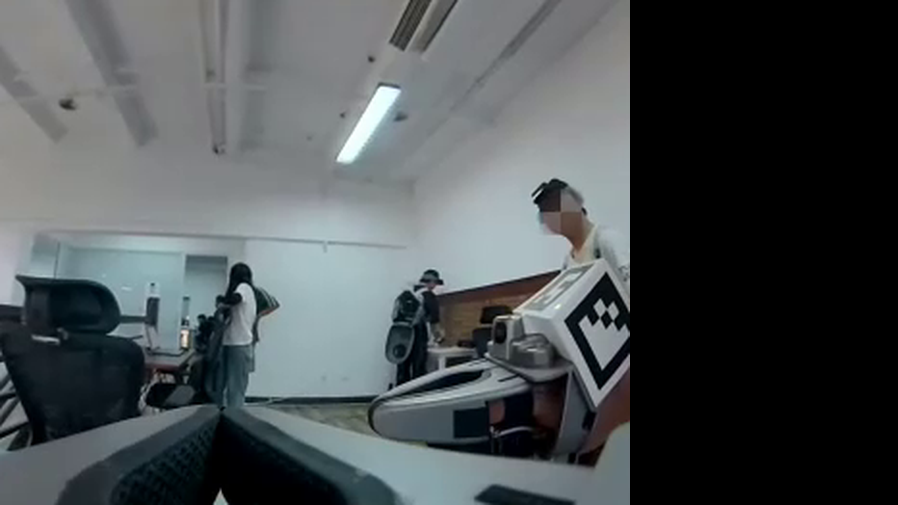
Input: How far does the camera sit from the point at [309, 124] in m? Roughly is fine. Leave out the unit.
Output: 3.7
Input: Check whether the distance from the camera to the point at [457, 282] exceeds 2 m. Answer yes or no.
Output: yes
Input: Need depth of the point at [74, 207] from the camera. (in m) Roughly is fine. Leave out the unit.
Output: 3.2
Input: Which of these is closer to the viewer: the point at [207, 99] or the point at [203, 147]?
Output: point at [207, 99]
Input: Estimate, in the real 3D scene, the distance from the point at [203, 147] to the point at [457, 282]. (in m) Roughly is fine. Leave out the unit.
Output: 3.9
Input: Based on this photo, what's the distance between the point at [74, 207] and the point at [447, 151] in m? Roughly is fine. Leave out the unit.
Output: 5.3
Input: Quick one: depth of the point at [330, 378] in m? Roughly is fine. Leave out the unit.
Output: 3.8
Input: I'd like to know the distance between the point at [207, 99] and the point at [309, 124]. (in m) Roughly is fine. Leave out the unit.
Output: 1.4
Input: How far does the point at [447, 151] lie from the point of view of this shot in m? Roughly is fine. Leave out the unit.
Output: 4.0
